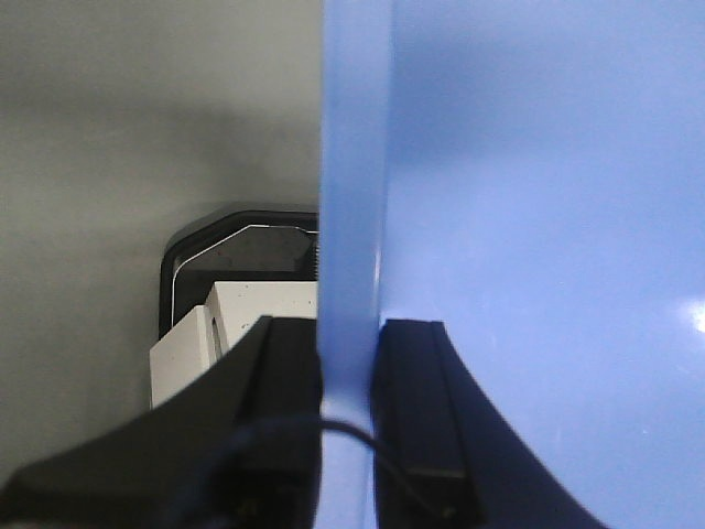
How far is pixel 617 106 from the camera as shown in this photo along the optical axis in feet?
0.463

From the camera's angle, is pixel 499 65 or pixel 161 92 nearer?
pixel 499 65

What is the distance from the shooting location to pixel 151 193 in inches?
35.96

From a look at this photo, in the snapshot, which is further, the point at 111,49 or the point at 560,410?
the point at 111,49

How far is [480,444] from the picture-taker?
75 millimetres

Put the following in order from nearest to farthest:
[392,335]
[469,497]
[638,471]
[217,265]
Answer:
[469,497], [392,335], [638,471], [217,265]

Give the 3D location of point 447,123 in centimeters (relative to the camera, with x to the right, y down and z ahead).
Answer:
(2.8, -3.0, 13.9)

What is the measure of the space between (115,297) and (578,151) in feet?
3.080

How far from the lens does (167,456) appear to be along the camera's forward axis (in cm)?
6.7

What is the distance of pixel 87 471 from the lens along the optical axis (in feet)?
0.202

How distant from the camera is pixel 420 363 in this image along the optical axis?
0.305 ft

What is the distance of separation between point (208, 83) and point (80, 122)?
225 millimetres

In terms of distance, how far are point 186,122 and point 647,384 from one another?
90.2 cm

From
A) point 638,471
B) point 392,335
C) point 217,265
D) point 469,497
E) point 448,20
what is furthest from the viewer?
point 217,265

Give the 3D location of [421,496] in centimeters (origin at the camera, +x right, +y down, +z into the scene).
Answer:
(1.1, 3.4, 7.3)

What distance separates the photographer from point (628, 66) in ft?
0.456

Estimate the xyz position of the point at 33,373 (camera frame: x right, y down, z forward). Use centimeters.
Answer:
(-53.0, 23.0, 94.8)

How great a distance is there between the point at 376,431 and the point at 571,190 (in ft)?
0.285

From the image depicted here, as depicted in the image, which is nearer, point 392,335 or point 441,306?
point 392,335

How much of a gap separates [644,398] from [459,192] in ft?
0.287

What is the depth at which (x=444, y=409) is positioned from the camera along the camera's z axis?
0.268ft

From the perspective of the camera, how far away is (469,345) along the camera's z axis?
0.506ft

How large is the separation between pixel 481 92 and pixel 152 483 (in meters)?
0.115
